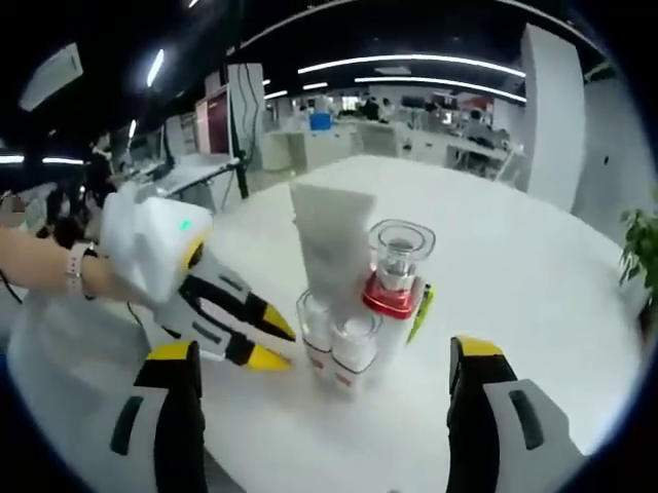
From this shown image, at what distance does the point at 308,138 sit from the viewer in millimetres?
2774

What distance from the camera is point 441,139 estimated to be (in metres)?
2.119

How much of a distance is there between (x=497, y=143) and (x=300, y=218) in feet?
11.356

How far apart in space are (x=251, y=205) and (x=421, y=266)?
496 millimetres

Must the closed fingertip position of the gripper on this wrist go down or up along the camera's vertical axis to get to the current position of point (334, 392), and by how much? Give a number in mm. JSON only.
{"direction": "down", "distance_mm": 96}

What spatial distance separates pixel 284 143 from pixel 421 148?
229.8 centimetres

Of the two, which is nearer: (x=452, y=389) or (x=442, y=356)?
(x=452, y=389)

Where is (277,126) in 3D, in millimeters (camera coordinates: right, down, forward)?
(-890, -2209, 3483)

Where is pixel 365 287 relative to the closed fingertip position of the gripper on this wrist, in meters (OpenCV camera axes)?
(0.015, -0.029, 0.016)

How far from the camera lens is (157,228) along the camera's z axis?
4.06 inches

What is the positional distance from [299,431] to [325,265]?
168 millimetres

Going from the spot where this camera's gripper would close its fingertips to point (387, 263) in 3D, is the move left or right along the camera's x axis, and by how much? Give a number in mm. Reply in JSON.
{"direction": "right", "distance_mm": 25}

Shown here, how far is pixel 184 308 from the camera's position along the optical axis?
0.483 ft

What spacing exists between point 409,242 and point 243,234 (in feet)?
1.409

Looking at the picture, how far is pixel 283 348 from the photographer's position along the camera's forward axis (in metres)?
0.240

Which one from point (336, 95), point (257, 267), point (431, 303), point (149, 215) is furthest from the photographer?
point (336, 95)

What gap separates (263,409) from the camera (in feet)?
0.570

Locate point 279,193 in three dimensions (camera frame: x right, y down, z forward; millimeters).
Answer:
(-151, -175, 683)

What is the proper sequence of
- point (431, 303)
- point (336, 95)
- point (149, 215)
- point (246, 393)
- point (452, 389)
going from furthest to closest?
point (336, 95), point (431, 303), point (246, 393), point (149, 215), point (452, 389)

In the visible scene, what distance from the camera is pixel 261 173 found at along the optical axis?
11.913 feet

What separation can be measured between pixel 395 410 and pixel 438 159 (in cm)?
232.1

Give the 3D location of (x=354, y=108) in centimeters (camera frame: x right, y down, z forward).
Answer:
(63.2, -310.4, 411.9)

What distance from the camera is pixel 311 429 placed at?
6.12 inches

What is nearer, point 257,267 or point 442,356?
point 442,356

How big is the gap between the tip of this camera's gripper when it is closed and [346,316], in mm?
13

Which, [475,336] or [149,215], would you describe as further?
[475,336]

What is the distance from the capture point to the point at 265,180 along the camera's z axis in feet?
10.694
